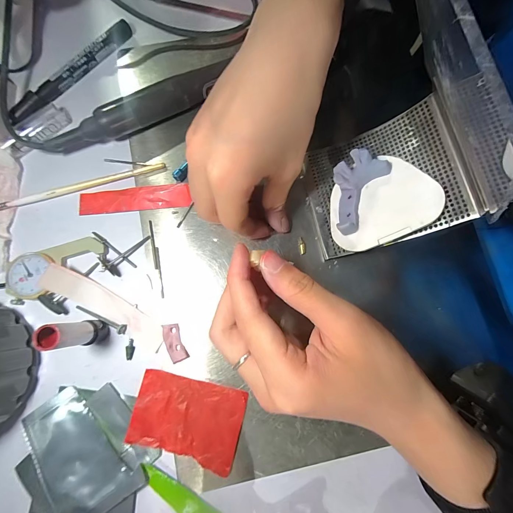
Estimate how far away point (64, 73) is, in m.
0.26
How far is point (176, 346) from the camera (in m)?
0.23
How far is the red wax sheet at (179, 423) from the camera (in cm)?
21.7
